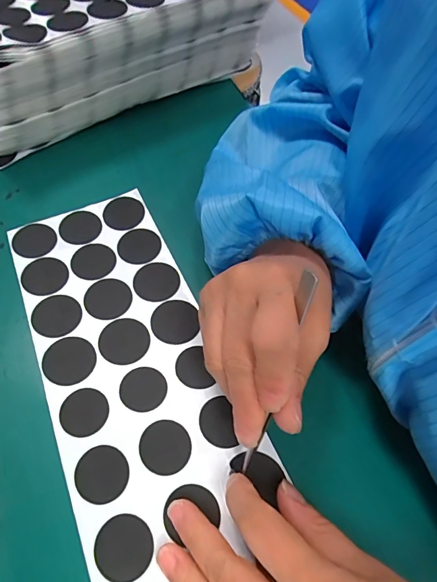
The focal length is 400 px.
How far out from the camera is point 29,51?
301mm

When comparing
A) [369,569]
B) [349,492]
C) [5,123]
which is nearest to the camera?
[369,569]

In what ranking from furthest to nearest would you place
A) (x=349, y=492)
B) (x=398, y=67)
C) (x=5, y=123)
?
(x=5, y=123) > (x=349, y=492) > (x=398, y=67)

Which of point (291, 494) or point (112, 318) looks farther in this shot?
point (112, 318)

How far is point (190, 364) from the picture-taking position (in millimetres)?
260

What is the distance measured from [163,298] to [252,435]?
0.122 meters

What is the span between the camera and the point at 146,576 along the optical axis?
0.198 meters

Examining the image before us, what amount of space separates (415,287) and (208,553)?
0.504 feet

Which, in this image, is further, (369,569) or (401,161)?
(401,161)

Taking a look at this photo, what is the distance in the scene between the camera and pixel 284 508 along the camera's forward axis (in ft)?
0.689

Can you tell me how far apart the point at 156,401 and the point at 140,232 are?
14.2cm

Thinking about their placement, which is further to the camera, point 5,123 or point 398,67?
point 5,123

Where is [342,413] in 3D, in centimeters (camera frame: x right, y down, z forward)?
(7.2, 7.4, 25.4)

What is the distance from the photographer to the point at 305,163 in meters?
0.289

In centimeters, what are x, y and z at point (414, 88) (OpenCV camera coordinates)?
(9.0, -9.5, 20.0)

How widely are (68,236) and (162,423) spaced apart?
169 millimetres

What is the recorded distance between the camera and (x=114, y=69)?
358 mm

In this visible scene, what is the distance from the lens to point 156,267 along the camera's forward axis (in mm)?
303

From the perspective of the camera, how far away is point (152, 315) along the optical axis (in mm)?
278

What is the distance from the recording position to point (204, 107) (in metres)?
0.439

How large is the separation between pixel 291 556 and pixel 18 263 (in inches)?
10.11

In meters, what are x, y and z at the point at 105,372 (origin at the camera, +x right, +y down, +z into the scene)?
(-0.074, 0.053, 0.253)

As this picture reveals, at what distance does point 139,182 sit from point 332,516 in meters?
0.285
